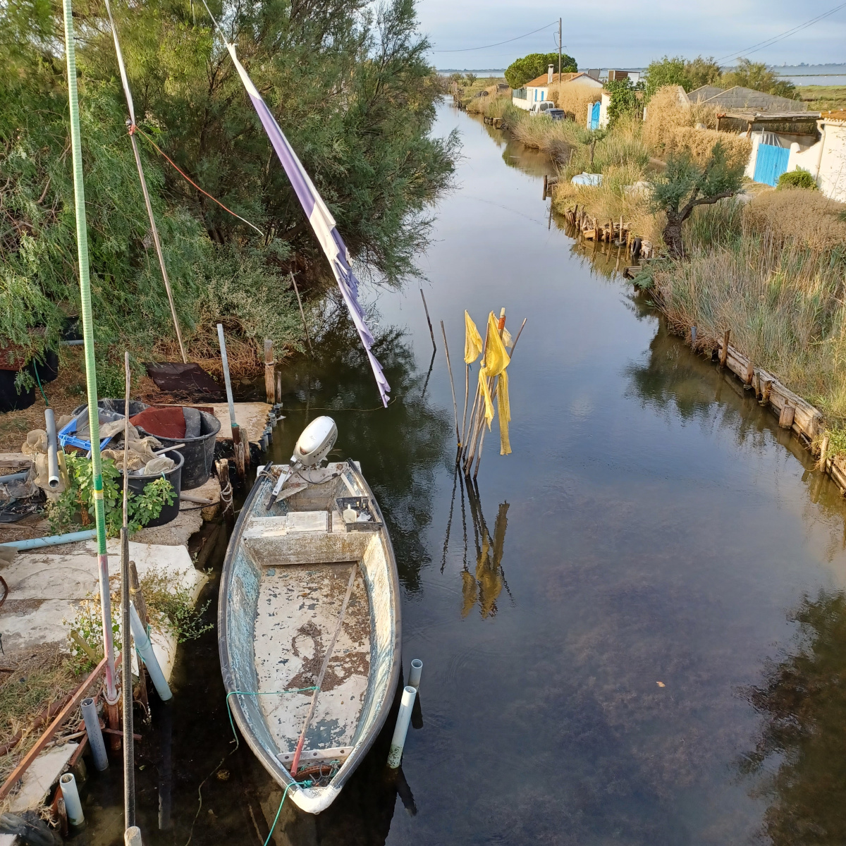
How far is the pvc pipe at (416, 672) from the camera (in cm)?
650.8
